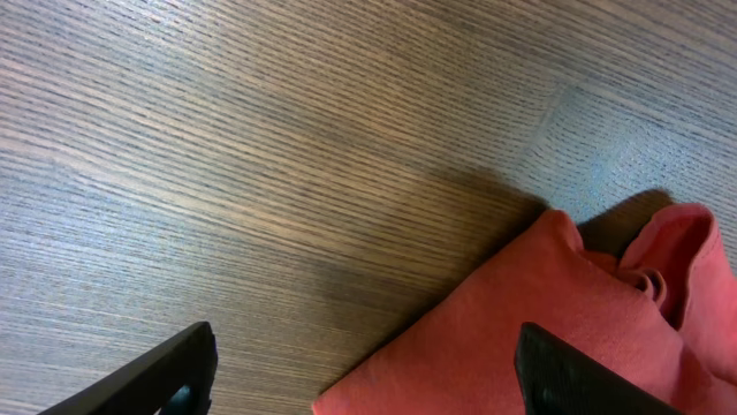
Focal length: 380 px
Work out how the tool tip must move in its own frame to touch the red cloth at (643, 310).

10.1 centimetres to the right, 2.1 centimetres down, 3.4 centimetres forward

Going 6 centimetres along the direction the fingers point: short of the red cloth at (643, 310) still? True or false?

false

